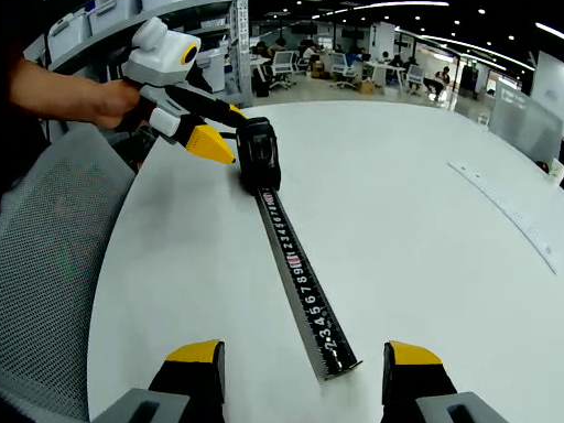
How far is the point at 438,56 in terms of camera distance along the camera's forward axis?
357.3 cm

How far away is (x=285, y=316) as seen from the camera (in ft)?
0.557

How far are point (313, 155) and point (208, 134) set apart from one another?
0.731ft

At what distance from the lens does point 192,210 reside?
278 mm

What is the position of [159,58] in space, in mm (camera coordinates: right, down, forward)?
(-128, -156, 175)

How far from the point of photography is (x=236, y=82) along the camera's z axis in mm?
1076

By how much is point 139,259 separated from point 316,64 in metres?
5.377

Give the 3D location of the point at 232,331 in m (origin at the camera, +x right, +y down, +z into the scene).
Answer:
(-0.040, 0.091, 0.161)

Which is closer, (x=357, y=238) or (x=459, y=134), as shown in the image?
(x=357, y=238)

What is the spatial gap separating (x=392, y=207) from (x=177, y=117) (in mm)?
251

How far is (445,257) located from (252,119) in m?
0.279

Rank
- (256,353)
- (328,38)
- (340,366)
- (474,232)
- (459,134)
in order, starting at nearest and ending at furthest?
(340,366) → (256,353) → (474,232) → (459,134) → (328,38)

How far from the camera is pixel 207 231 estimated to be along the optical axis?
0.813ft

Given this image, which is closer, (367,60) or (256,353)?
(256,353)

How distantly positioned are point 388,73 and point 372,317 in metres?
5.254

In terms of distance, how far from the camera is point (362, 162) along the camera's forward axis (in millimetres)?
348

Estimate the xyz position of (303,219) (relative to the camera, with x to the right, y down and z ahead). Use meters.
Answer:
(0.023, 0.009, 0.253)

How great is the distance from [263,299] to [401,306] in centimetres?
11.7

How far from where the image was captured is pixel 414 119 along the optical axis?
22.24 inches

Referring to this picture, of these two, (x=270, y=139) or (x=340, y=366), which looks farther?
(x=270, y=139)

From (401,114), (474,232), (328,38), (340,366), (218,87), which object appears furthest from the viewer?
(328,38)

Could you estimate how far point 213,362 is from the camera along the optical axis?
0.261 ft

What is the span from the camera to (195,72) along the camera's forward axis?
872mm
